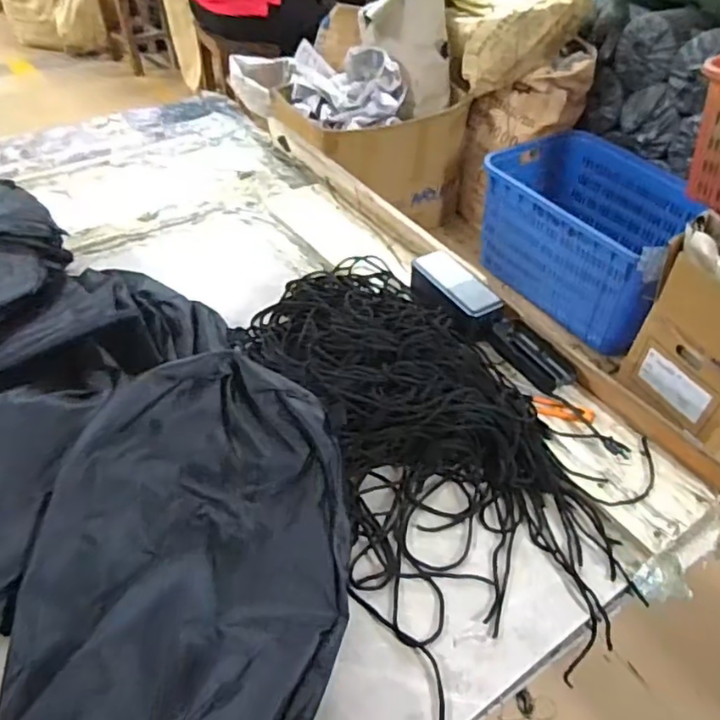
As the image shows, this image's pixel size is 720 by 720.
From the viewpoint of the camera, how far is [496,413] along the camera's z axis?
1.923 feet

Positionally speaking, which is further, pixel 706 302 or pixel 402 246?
pixel 706 302

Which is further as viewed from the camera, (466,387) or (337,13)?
(337,13)

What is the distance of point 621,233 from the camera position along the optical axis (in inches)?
74.09

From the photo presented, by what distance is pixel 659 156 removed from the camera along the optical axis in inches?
70.55

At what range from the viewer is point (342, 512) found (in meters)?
0.525

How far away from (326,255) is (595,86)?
151.4 cm

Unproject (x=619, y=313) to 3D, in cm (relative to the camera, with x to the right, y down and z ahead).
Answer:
(69.7, -12.0, 158.2)

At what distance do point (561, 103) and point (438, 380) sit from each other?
64.63 inches

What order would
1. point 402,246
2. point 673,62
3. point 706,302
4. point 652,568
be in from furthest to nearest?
point 673,62 → point 706,302 → point 402,246 → point 652,568

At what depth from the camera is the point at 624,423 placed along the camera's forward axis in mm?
629

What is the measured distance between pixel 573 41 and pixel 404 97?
526mm

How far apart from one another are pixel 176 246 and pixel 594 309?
121.1cm

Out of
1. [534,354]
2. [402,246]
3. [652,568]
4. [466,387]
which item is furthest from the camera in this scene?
[402,246]

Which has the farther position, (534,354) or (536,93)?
(536,93)

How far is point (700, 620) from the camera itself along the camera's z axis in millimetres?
1126

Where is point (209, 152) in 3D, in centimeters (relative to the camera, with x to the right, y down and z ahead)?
(-25.0, -34.5, 106.9)

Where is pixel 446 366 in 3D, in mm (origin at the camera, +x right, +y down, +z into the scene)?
(93, 9, 633)

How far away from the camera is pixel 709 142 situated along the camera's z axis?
135.3 cm

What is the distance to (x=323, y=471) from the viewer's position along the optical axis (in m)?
0.544

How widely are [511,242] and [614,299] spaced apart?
39.0cm

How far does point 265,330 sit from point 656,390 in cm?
116.5

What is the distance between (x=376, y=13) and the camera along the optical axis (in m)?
1.832
